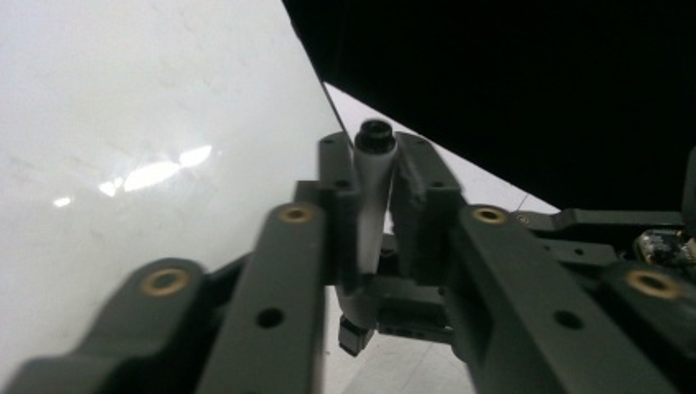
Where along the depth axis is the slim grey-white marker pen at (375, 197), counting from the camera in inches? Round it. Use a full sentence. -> The camera is separated from the slim grey-white marker pen at (375, 197) by 4in.
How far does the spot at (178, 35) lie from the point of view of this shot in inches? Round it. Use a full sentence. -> Along the camera's viewing axis, the spot at (178, 35) is 8in out.
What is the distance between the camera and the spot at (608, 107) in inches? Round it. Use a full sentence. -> The picture puts the spot at (608, 107) at a depth of 25in.
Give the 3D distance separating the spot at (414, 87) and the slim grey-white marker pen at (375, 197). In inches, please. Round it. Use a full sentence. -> The spot at (414, 87) and the slim grey-white marker pen at (375, 197) are 26in apart.
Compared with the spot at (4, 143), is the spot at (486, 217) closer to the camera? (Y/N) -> Y
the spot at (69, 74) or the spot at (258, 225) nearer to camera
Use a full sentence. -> In the depth comparison of the spot at (69, 74) and the spot at (258, 225), the closer one is the spot at (69, 74).
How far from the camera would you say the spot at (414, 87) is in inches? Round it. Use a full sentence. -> The picture puts the spot at (414, 87) at a depth of 28in.
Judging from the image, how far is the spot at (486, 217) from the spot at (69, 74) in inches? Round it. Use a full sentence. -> Between the spot at (486, 217) and the spot at (69, 74), the distance is 7in.
